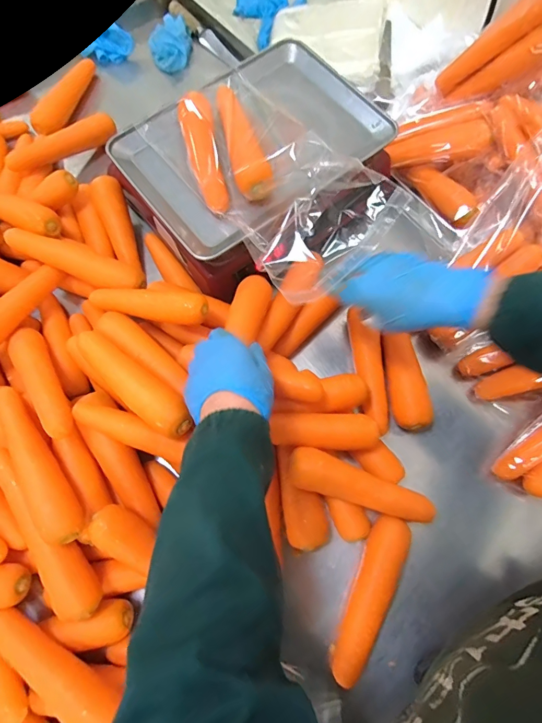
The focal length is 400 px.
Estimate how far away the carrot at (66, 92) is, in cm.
71.6
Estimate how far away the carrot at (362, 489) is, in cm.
44.5
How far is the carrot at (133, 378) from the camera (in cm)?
44.2
